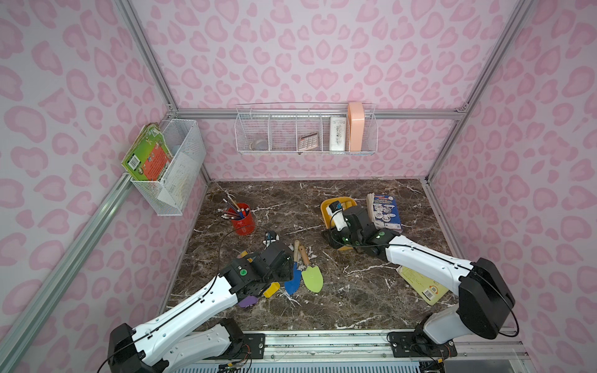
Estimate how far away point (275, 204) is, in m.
1.13
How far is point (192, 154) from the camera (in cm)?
94.2
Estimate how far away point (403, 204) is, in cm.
112.8
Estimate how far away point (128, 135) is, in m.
0.74
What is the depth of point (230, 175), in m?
1.26
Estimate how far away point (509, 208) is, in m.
0.80
